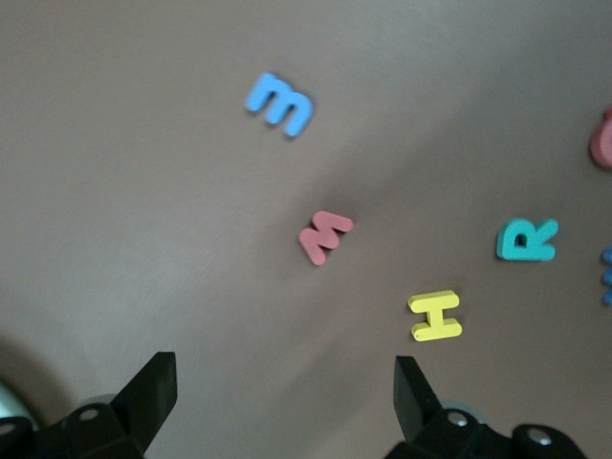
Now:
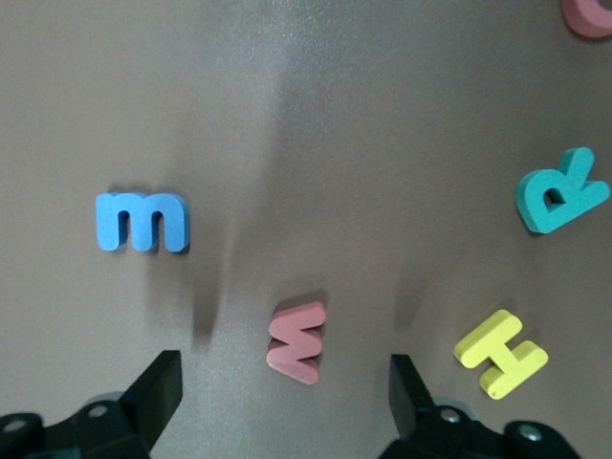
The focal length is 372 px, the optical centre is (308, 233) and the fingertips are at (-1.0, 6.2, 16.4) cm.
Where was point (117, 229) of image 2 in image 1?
[262, 99]
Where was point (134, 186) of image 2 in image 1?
[287, 81]
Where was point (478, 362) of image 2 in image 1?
[419, 311]
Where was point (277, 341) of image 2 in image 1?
[313, 226]
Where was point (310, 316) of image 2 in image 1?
[343, 222]
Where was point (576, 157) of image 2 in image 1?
[547, 224]
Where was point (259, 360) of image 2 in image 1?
[293, 231]
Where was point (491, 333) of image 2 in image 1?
[437, 298]
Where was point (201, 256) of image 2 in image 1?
[299, 148]
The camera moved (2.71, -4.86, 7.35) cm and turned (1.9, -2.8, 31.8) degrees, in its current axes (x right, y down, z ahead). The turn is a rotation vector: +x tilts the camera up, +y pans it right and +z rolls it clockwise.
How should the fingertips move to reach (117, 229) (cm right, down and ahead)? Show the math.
In image 1: (262, 99)
Lens distortion: small
With the camera's turn undone = (262, 99) rotated by (-1.9, 2.8, -31.8) degrees = (221, 152)
Parallax in x = 221 − 117 = 104 px
Pixels from centre = 221 − 308 = -87 px
Depth = (focal length × move right − pixels from centre × move ahead) / parallax = (372 × 2.71 − (-87) × 7.35) / 104 = (1008.12 − (-639.45)) / 104 = 1647.57 / 104 = 15.8 cm
Right of the camera = (x − centre x) × depth / focal length = (117 − 308) × 15.8 / 372 = -8.1 cm
Down from the camera = (y − centre y) × depth / focal length = (229 − 233) × 15.8 / 372 = -0.2 cm
From the fingertips = (right, down, depth) − fingertips = (-8.1, -0.2, 15.8) − (-1.0, 6.2, 16.4) = (-7.1, -6.4, -0.6) cm
Would closing now pinch that exact spot? no
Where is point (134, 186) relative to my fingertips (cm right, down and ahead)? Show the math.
In image 1: (287, 81)
Lens distortion: small
With the camera's turn undone = (287, 81) rotated by (-1.9, 2.8, -31.8) degrees = (232, 124)
Parallax in x = 232 − 134 = 98 px
Pixels from centre = 232 − 308 = -76 px
Depth = (focal length × move right − pixels from centre × move ahead) / parallax = (372 × 2.71 − (-76) × 7.35) / 98 = (1008.12 − (-558.6)) / 98 = 1566.72 / 98 = 16.0 cm
Right of the camera = (x − centre x) × depth / focal length = (134 − 308) × 16.0 / 372 = -7.5 cm
Down from the camera = (y − centre y) × depth / focal length = (186 − 233) × 16.0 / 372 = -2.0 cm
From the fingertips = (right, down, depth) − fingertips = (-7.5, -2.0, 16.0) − (-1.0, 6.2, 16.4) = (-6.5, -8.2, -0.4) cm
Would closing now pinch that exact spot? no
